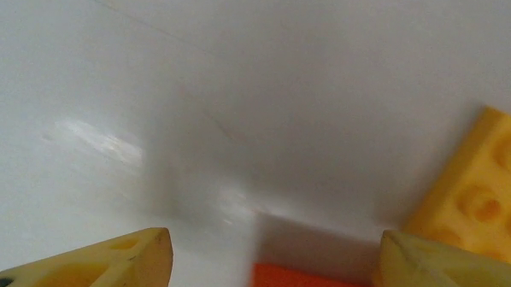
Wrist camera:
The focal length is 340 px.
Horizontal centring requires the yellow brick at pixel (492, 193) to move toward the left.
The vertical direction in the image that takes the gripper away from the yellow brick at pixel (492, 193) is down.
